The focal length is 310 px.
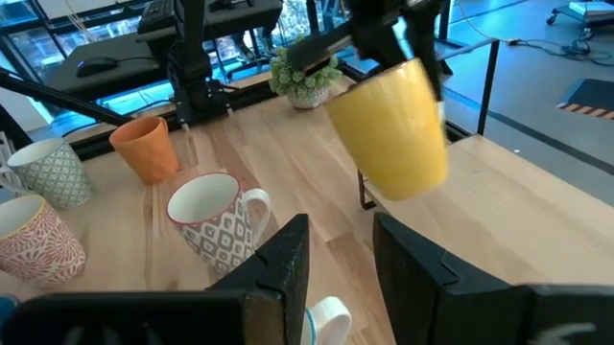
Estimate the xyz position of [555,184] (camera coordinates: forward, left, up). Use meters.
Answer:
(0.355, -0.280, -0.013)

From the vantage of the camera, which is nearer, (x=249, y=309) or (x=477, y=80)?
(x=249, y=309)

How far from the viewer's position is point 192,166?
1.945 feet

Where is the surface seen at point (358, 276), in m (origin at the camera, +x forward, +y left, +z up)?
(0.358, -0.052, -0.119)

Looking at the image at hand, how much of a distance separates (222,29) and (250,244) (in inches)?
32.23

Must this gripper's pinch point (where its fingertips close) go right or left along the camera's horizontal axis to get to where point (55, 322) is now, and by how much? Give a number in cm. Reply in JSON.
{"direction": "left", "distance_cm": 4.0}

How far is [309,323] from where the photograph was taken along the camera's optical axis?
220mm

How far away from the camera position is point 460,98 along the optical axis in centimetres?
226.5

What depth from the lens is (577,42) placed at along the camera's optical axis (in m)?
2.605

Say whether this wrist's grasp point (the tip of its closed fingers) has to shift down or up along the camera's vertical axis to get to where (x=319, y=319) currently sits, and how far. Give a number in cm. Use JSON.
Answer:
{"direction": "down", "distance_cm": 9.0}

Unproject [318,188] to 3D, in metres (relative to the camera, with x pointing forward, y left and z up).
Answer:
(0.487, -0.010, -0.024)

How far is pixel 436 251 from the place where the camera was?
75 millimetres

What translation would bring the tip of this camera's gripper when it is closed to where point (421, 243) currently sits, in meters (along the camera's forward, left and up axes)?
(-0.029, -0.017, 0.000)

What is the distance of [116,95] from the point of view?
955mm

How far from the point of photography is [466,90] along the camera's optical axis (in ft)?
7.713

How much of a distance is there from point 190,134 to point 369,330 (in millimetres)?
559

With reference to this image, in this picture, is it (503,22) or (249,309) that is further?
(503,22)

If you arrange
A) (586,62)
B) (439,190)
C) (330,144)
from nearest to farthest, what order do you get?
(439,190) → (330,144) → (586,62)

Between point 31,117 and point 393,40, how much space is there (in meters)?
3.512

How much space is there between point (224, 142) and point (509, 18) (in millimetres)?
3856

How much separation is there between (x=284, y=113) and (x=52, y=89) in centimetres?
46.9

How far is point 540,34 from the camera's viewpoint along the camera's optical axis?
2.862 m

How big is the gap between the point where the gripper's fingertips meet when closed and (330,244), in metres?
0.300

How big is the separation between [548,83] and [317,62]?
265.8 centimetres

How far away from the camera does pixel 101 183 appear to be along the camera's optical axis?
23.41 inches

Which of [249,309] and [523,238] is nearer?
[249,309]

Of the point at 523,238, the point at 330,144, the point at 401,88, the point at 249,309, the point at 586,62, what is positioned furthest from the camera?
the point at 586,62
